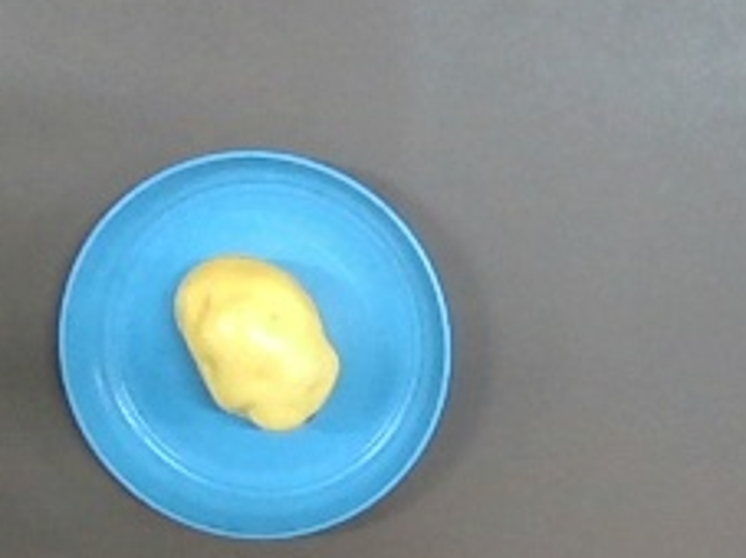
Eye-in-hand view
**Question:** Depth reading at the blue plate at (x=208, y=467)?
**Answer:** roughly 667 mm

**Question:** What's the blue plate at (x=208, y=467)'s width?
**Answer:** roughly 198 mm

